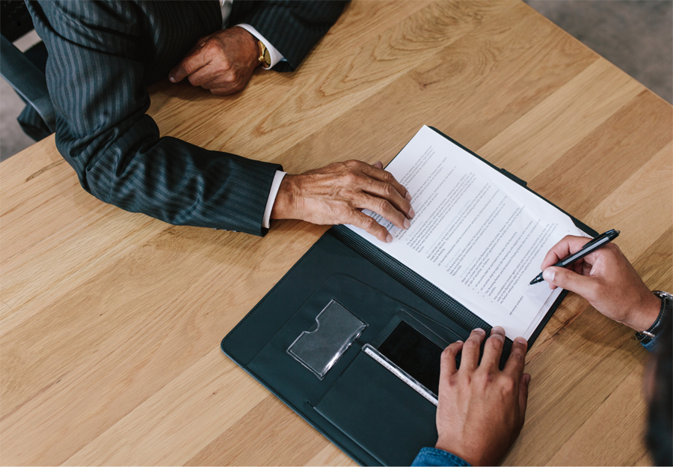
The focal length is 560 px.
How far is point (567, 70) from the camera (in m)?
0.980
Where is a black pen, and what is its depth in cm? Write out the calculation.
Position in the image: (583, 251)
Edges: (529, 284), (618, 230)
Apparent size = √((618 - 529)² + (284 - 230)²) = 104 px
True size ≈ 13.9 cm
Distance = focal length × true size / apparent size = 560 × 13.9 / 104 = 74.8 cm
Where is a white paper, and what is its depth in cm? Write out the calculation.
Position in the image: (474, 232)
Edges: (402, 151), (544, 315)
Apparent size = √((544 - 402)² + (315 - 151)²) = 217 px
True size ≈ 31.4 cm
Distance = focal length × true size / apparent size = 560 × 31.4 / 217 = 81.0 cm
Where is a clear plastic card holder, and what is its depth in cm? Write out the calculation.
Position in the image: (327, 339)
Edges: (302, 364), (351, 313)
Apparent size = √((351 - 302)² + (364 - 313)²) = 71 px
True size ≈ 9.5 cm
Distance = focal length × true size / apparent size = 560 × 9.5 / 71 = 74.9 cm
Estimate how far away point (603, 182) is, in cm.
88.0
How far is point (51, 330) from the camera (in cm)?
74.9
